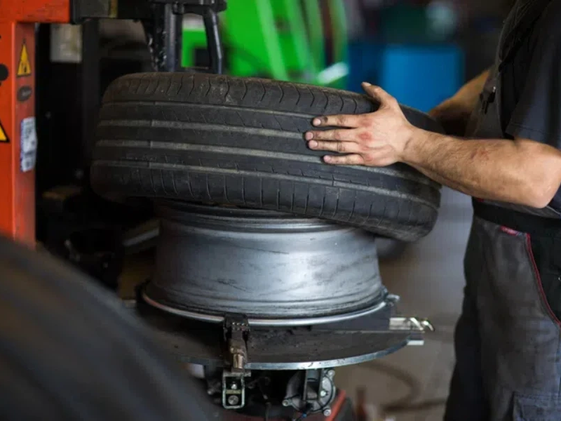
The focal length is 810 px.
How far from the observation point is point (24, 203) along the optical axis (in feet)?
6.06

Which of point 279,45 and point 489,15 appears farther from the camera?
point 489,15

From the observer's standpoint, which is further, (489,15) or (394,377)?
(489,15)

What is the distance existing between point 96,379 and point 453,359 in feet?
10.6

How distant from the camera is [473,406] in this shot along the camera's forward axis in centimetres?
205

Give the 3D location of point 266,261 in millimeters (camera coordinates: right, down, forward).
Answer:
(-28, 101, 1596)

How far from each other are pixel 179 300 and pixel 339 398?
1.48ft

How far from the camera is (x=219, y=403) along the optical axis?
1686 millimetres

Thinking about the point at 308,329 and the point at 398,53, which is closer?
the point at 308,329

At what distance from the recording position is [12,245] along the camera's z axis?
72 centimetres

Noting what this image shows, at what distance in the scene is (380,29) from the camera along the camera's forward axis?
862 cm

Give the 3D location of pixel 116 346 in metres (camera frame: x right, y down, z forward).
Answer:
(-0.14, 0.11, 0.68)

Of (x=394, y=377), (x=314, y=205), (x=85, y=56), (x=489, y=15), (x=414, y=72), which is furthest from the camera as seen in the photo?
(x=489, y=15)

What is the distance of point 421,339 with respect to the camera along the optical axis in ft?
5.63

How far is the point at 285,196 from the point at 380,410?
185 centimetres

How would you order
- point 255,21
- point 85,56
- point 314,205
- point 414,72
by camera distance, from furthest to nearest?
point 414,72, point 255,21, point 85,56, point 314,205

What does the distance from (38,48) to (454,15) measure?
7101 mm

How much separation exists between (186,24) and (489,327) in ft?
11.1

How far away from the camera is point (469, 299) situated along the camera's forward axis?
2004 mm

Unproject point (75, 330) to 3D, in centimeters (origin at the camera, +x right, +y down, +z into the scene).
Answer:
(-17, 10, 67)

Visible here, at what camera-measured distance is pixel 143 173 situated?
148 cm

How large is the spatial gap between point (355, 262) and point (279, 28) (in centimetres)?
532

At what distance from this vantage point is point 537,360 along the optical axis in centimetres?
176
